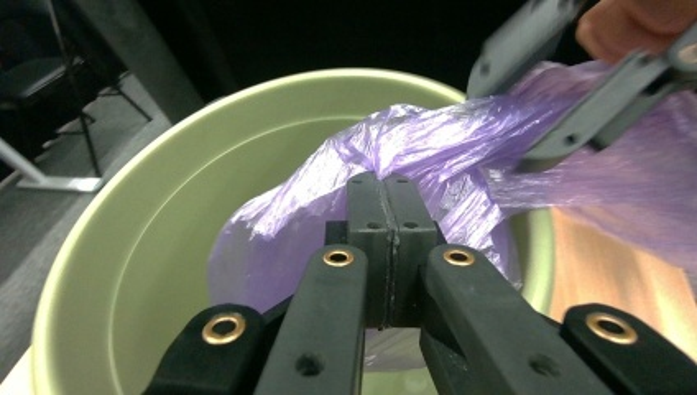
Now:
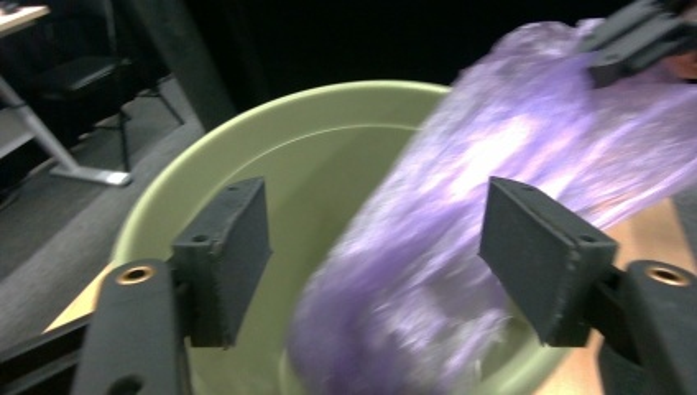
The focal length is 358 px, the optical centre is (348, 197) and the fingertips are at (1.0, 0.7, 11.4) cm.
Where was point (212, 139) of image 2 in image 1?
[150, 154]
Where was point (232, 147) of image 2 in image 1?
[175, 159]
